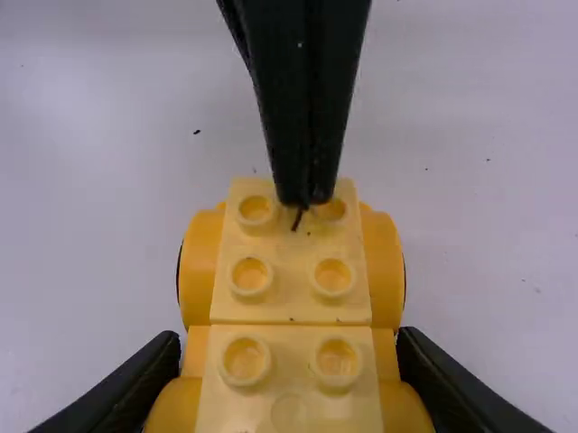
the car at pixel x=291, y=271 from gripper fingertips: 3cm
